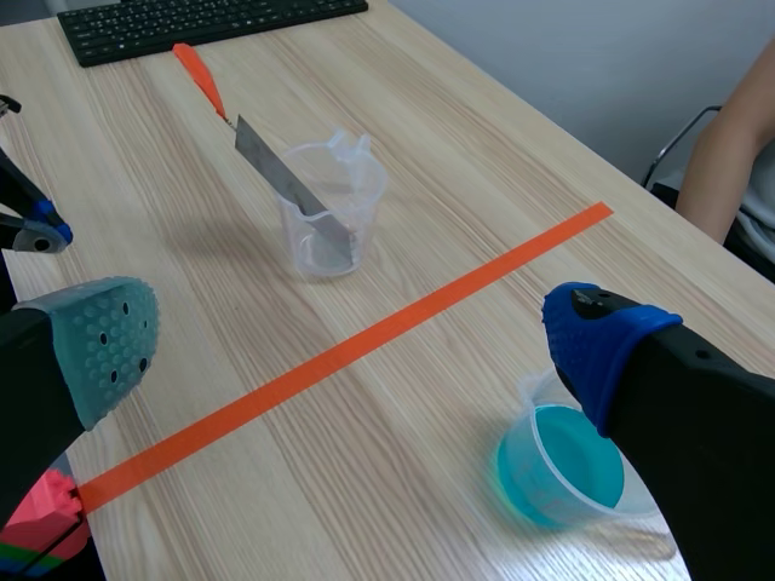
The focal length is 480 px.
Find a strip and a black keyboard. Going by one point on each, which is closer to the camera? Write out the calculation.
Strip: pixel (233, 416), depth ~ 34.5 cm
Black keyboard: pixel (112, 33), depth ~ 60.3 cm
Comparison: 34.5 < 60.3
Closer: strip
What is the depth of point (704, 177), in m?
0.652
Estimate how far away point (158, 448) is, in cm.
32.8
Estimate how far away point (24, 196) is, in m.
0.311
